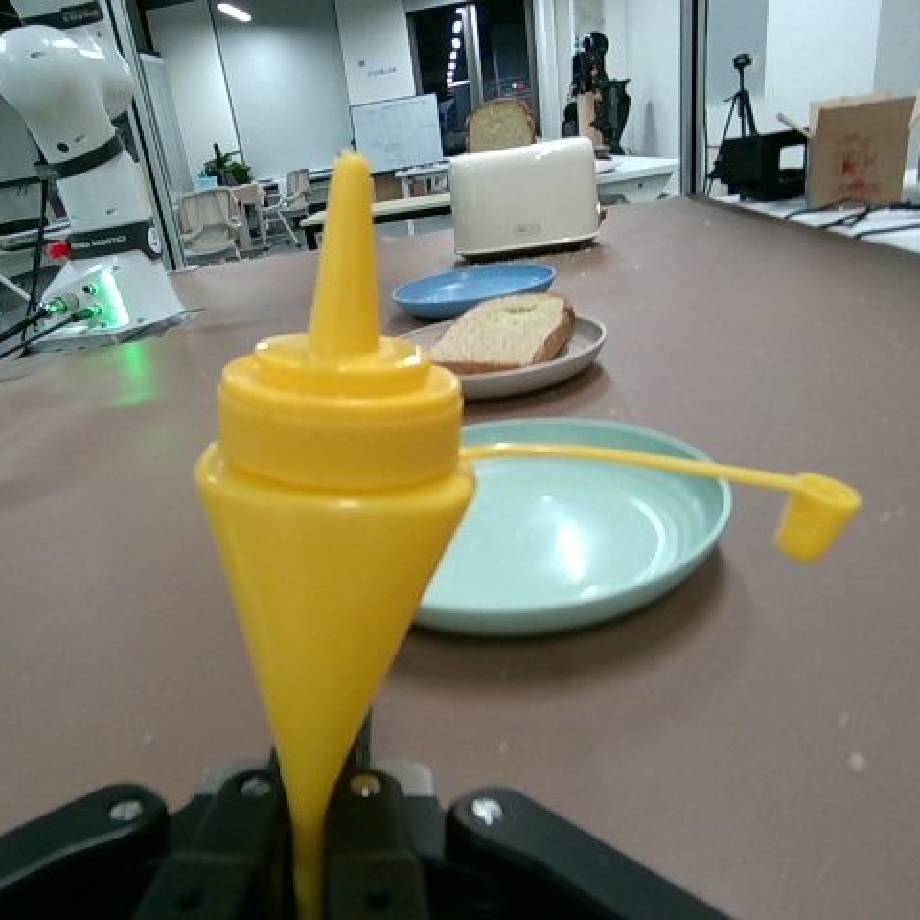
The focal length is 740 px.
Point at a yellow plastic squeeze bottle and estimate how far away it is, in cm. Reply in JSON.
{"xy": [336, 483], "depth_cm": 10.4}
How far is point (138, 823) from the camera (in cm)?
10.7
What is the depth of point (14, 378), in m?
0.913
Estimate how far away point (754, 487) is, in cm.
38.8
